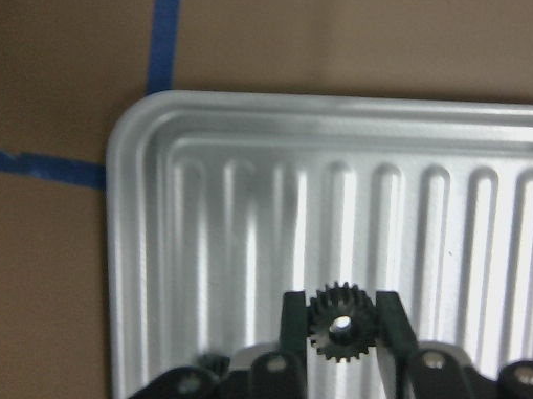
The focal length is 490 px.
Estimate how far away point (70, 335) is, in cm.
20.9
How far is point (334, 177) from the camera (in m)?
0.202
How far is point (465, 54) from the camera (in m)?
0.199
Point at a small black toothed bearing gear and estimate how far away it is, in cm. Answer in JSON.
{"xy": [342, 315], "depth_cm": 15.5}
